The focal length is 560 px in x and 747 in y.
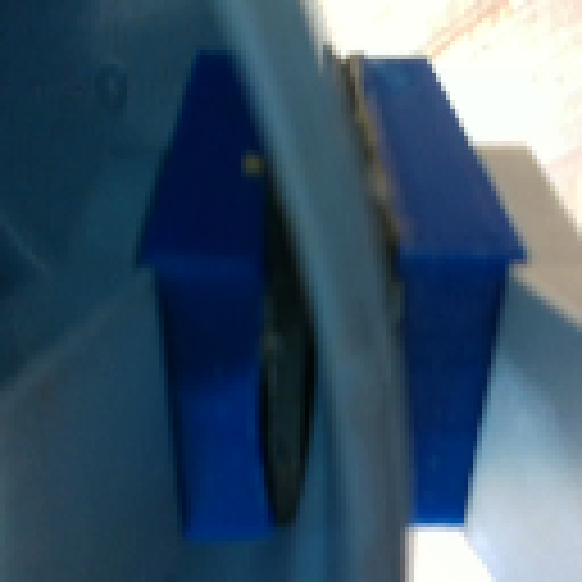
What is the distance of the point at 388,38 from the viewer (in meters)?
0.252

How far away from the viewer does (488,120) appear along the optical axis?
27.0 cm

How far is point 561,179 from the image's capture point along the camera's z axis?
286mm

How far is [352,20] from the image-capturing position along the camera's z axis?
0.810 feet

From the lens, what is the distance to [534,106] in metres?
0.270

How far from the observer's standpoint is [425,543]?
1.246ft

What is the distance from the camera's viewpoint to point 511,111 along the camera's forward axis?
27.0cm

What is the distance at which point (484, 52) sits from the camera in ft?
0.847

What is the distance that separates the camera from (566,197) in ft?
0.954

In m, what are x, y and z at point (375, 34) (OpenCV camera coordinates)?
(0.037, -0.085, 0.250)
